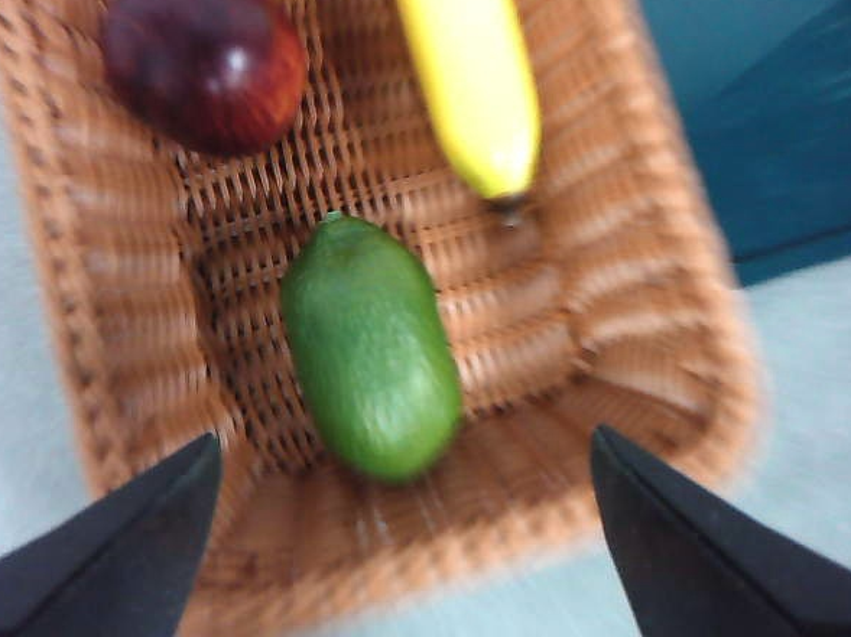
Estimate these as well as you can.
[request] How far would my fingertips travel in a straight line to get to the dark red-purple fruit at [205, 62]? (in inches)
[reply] 5.3 inches.
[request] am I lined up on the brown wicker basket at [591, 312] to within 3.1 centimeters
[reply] No.
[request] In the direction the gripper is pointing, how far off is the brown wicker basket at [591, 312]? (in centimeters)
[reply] 11.9 centimeters.
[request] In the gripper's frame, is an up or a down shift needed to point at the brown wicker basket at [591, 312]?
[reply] Down.
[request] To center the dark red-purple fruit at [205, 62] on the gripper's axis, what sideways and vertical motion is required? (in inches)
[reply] 2.4 inches to the left and 2.6 inches up.
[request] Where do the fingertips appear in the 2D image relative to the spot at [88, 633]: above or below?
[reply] Above.
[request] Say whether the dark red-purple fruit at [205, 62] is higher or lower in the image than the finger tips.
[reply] Higher.
